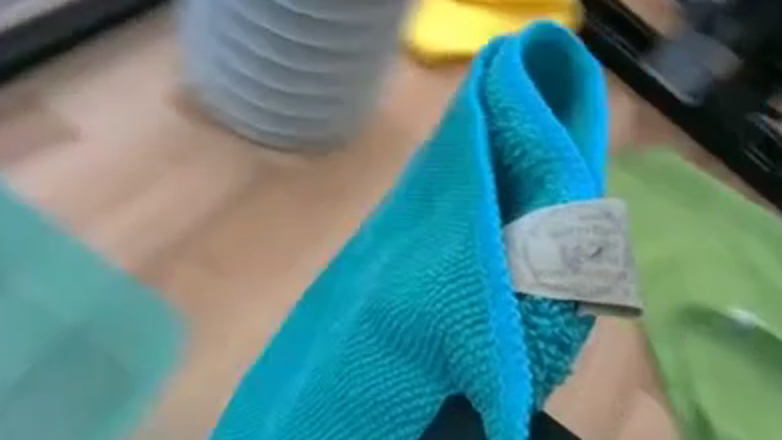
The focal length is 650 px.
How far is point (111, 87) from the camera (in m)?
0.379
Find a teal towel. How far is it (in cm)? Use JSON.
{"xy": [475, 399], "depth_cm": 9.7}
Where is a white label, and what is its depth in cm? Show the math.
Position in the image: (575, 257)
Edge pixels: (562, 205), (578, 304)
Size in pixels = √((578 - 562)² + (304 - 205)²) = 100 px
Actual size ≈ 1.7 cm
Depth = focal length · actual size / size in pixels = 650 · 1.7 / 100 = 11.1 cm
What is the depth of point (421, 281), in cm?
10.9
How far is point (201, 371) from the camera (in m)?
0.326
